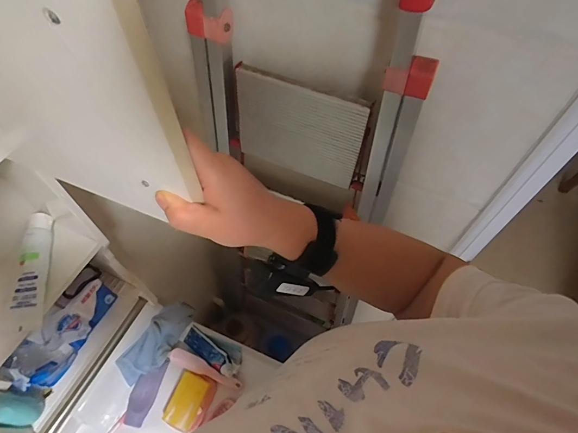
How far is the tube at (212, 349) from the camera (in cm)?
88.3
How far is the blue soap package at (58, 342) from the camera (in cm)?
60.1
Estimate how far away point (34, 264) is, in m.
0.484
